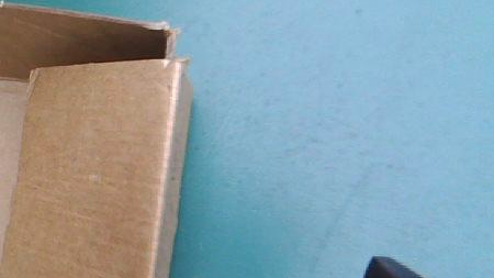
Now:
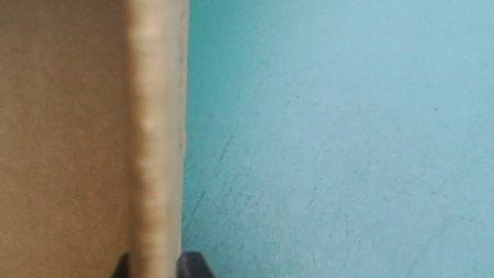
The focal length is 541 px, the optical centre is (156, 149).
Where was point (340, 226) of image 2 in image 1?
[230, 199]
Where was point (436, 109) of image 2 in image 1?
[351, 11]
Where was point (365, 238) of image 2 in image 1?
[262, 212]
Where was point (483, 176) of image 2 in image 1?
[415, 105]
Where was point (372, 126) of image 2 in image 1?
[266, 49]
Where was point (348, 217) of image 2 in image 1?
[239, 184]
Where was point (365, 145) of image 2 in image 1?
[256, 78]
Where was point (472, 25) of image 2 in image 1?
out of view
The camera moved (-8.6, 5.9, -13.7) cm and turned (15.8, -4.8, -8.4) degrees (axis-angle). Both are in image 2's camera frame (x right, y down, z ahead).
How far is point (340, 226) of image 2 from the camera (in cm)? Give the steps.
Match in image 1: (230, 199)
Lens distortion: small
With the camera's turn undone = (230, 199) rotated by (-15.8, 4.8, 8.4) degrees = (263, 374)
Shift in y = 374 − 226 = 148 px
Pixels from centre = 374 − 149 = 225 px
Depth = (focal length × move down − pixels from centre × move ahead) ÷ shift = (541 × 5.9 − 225 × (-13.7)) ÷ 148 = (3191.9 − (-3082.5)) ÷ 148 = 6274.4 ÷ 148 = 42.4 cm
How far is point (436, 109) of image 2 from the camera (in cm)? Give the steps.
Match in image 1: (351, 11)
Lens distortion: small
With the camera's turn undone = (351, 11) rotated by (-15.8, 4.8, 8.4) degrees = (406, 194)
Shift in y = 194 − 109 = 85 px
Pixels from centre = 194 − 149 = 45 px
Depth = (focal length × move down − pixels from centre × move ahead) ÷ shift = (541 × 5.9 − 45 × (-13.7)) ÷ 85 = (3191.9 − (-616.5)) ÷ 85 = 3808.4 ÷ 85 = 44.8 cm
